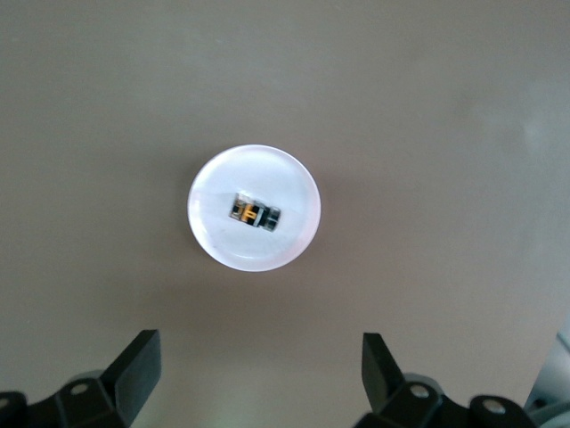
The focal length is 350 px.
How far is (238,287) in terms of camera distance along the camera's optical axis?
1.762 ft

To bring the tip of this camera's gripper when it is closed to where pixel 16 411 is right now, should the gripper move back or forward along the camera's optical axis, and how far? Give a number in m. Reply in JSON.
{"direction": "back", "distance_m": 0.068}

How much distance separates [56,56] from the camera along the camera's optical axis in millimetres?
424

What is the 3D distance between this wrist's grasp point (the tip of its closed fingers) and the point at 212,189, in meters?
0.35

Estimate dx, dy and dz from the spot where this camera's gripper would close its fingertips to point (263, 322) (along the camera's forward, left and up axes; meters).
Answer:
(0.395, 0.028, -0.114)

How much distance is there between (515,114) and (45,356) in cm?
80.7

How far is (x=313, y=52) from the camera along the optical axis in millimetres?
456

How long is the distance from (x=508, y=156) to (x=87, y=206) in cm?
62.8

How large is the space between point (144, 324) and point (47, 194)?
234mm

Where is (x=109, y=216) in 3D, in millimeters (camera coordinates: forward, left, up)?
(484, 250, -1)

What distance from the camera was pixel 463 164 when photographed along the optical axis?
52.3 centimetres

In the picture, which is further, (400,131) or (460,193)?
(460,193)

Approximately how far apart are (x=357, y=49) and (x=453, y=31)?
137 millimetres

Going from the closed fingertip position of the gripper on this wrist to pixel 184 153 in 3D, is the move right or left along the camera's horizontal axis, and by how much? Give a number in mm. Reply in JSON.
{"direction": "left", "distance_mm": 130}

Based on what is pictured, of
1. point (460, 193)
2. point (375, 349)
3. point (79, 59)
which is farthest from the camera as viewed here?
point (460, 193)

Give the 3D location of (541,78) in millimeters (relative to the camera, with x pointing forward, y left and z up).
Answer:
(500, -372, 201)

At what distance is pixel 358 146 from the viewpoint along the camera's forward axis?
1.633ft

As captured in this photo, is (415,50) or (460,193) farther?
(460,193)

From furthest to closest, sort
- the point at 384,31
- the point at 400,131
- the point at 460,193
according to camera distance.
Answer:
the point at 460,193 → the point at 400,131 → the point at 384,31

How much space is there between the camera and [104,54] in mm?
429

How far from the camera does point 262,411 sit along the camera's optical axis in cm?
60.7

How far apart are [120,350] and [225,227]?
0.27 metres

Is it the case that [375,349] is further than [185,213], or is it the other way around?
[185,213]

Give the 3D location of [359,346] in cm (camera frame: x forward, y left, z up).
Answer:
(59.2, -12.4, -22.6)

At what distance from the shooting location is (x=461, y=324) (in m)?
0.60

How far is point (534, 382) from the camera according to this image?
664 mm

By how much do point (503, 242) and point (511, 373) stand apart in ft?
0.90
